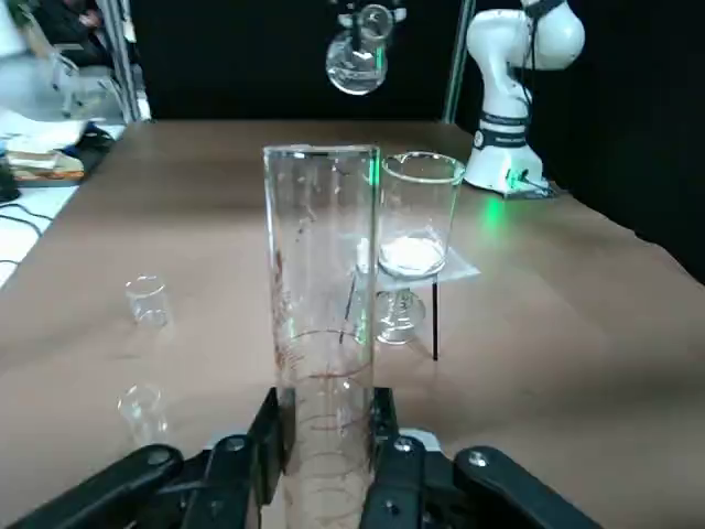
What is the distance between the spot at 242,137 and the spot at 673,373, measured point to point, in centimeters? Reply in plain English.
About 123.8 cm, straight-line.
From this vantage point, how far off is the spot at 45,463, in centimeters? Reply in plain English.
It's 41.1 cm away.
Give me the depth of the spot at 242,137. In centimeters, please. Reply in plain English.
134.9 cm, roughly.
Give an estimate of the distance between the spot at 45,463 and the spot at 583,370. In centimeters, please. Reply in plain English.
About 62.4 cm, straight-line.
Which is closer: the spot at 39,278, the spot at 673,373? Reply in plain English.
The spot at 673,373, it seems.
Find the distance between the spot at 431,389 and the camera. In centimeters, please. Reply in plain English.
Around 52.1 cm.
